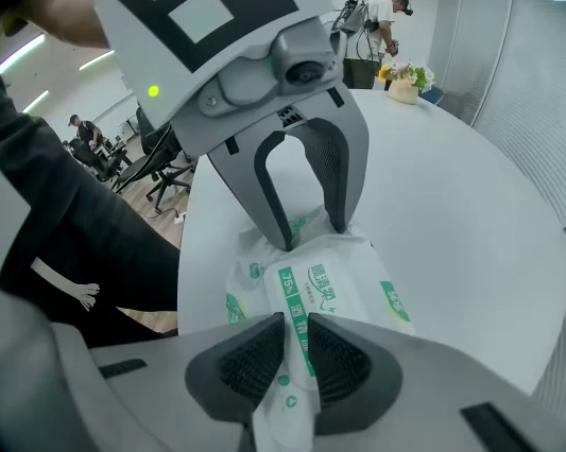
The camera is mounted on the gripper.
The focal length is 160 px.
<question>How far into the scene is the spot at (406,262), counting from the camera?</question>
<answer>Close to 14.6 centimeters.</answer>
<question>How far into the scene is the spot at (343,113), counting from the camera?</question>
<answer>Close to 9.4 centimeters.</answer>
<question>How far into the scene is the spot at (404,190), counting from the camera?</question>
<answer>Close to 20.5 centimeters.</answer>
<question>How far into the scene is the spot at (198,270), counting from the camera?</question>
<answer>Close to 18.6 centimeters.</answer>
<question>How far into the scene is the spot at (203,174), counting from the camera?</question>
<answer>Close to 31.4 centimeters.</answer>
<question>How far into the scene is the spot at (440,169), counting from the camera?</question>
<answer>Close to 22.8 centimeters.</answer>
